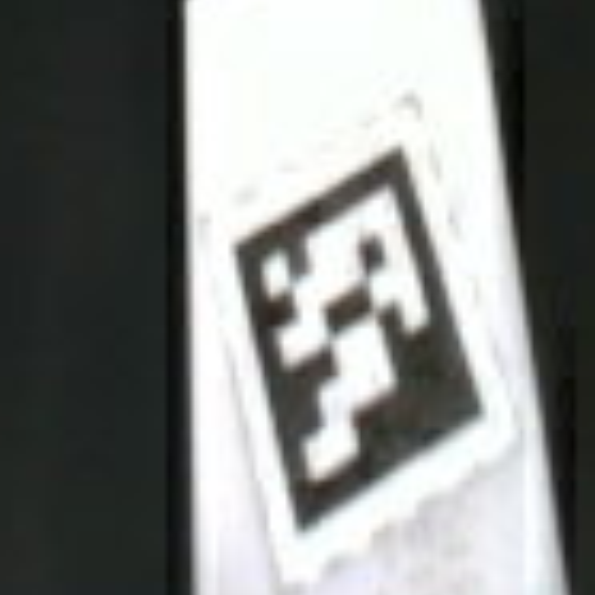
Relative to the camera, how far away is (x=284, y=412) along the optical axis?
0.100 meters

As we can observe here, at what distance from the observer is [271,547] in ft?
0.314

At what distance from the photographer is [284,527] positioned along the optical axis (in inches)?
3.80

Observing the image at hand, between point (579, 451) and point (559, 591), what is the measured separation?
0.149 feet

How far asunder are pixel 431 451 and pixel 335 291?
14mm

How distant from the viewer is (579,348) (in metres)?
0.142

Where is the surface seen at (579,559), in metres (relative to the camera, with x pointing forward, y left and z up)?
(0.133, -0.036, -0.019)

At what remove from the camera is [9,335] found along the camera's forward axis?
145 mm

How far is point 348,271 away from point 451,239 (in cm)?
1.1

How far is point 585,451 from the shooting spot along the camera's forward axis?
0.137m

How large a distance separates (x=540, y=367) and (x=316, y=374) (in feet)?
0.167

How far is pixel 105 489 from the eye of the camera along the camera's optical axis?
5.40 inches

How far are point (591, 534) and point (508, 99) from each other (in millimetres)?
41

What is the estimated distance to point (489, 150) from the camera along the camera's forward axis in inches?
4.28

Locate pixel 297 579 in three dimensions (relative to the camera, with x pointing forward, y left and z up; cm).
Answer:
(9.5, 0.0, -1.5)

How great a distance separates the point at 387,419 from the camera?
0.099 meters

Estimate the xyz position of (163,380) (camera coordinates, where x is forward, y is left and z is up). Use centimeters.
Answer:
(14.2, 1.9, -0.7)
